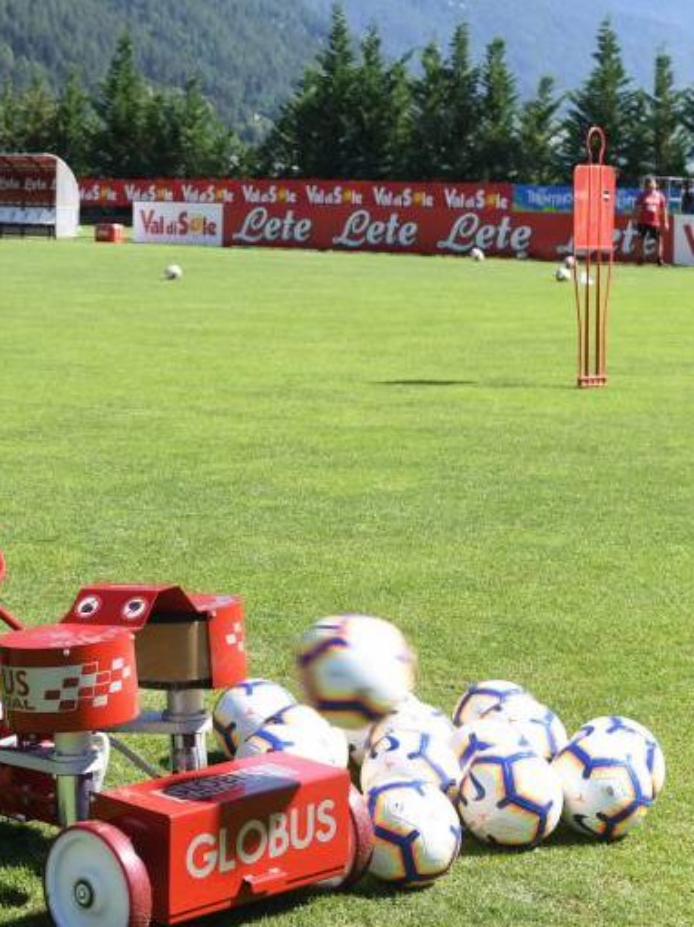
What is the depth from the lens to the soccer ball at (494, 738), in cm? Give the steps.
Opposite edges: (458, 763), (534, 745)
True span parallel to the image plane ≈ 23.6 cm
Span in the image = √((534 - 458)² + (763 - 745)²) = 78 px
Focal length ≈ 1780 px
Distance = focal length · true span / span in the image = 1780 · 23.6 / 78 = 538.6 cm
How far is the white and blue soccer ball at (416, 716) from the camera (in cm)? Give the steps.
Opposite edges: (369, 731), (454, 729)
True span parallel to the image plane ≈ 26.5 cm
Span in the image = √((454 - 369)² + (731 - 729)²) = 85 px
Distance = focal length · true span / span in the image = 1780 · 26.5 / 85 = 554.9 cm
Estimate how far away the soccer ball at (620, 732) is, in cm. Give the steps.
Opposite edges: (581, 725), (664, 786)
True span parallel to the image plane ≈ 31.8 cm
Span in the image = √((664 - 581)² + (786 - 725)²) = 103 px
Distance = focal length · true span / span in the image = 1780 · 31.8 / 103 = 549.6 cm
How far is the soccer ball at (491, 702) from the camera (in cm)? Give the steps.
Opposite edges: (453, 722), (530, 693)
True span parallel to the image plane ≈ 27.2 cm
Span in the image = √((530 - 453)² + (722 - 693)²) = 82 px
Distance = focal length · true span / span in the image = 1780 · 27.2 / 82 = 590.4 cm
